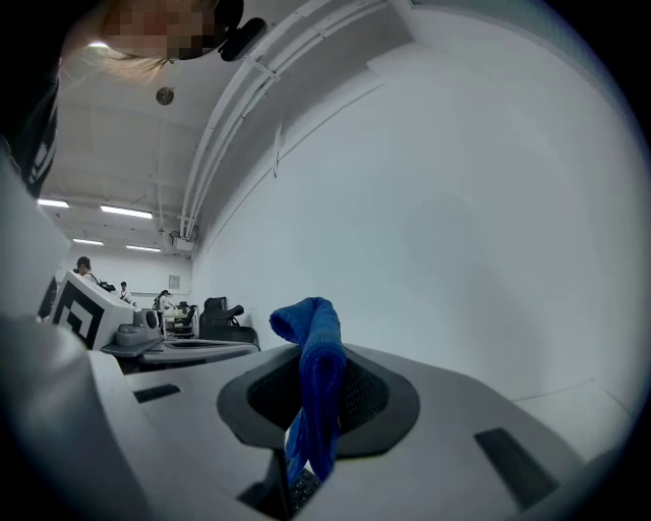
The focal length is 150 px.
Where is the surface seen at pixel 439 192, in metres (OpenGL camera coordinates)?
(0.327, 0.205, -0.348)

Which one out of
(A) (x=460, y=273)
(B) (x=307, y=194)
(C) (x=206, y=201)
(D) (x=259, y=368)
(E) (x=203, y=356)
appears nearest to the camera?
(D) (x=259, y=368)

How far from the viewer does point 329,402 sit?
0.245ft

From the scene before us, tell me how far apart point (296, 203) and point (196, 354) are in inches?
30.11

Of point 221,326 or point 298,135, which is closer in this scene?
point 298,135

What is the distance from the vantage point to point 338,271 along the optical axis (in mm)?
558

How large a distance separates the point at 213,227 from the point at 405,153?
2438mm

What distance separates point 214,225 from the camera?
190.7 centimetres

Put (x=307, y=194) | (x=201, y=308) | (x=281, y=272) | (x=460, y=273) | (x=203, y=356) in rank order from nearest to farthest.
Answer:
(x=203, y=356)
(x=460, y=273)
(x=307, y=194)
(x=281, y=272)
(x=201, y=308)

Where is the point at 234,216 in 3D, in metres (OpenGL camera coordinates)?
(-0.877, 0.487, -1.354)

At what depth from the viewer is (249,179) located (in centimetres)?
124.1

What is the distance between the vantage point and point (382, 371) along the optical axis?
0.062 metres

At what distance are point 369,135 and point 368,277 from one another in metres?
0.564

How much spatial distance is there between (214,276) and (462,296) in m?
2.195

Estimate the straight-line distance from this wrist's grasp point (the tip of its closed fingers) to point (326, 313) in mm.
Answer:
21

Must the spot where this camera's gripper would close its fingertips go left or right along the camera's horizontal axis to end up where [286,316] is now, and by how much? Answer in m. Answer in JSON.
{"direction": "left", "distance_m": 0.020}

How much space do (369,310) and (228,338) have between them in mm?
969

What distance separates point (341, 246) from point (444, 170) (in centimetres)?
41.5

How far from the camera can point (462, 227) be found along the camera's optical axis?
1.021ft

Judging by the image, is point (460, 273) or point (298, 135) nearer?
point (460, 273)

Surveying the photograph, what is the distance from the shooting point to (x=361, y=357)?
77 millimetres

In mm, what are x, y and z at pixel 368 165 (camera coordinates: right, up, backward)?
(168, 373, -500)

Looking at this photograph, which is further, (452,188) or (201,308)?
(201,308)

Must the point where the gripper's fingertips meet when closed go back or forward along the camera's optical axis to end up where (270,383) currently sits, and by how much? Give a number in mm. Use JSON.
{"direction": "back", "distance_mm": 43}

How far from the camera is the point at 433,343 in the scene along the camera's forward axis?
1.102 ft

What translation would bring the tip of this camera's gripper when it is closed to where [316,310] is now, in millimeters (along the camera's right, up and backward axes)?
(1, 16, -16)

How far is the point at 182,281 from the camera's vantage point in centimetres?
341.0
